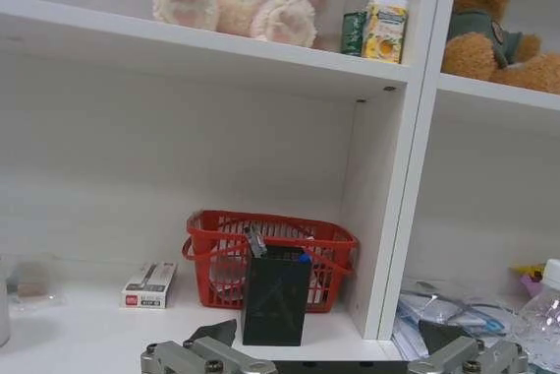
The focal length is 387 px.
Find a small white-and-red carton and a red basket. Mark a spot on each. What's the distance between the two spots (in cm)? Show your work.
Small white-and-red carton: at (150, 286), depth ≈ 54.0 cm
Red basket: at (212, 236), depth ≈ 50.3 cm
Difference across the image ≈ 11.8 cm
Depth difference = 54.0 − 50.3 = 3.7 cm
Distance = √(difference across the image² + depth difference²) = √(11.8² + 3.7²) = 12.4 cm
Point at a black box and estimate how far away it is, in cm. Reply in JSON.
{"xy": [272, 296], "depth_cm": 45.1}
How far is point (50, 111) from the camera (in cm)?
60.9
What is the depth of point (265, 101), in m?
0.651
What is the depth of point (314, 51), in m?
0.424
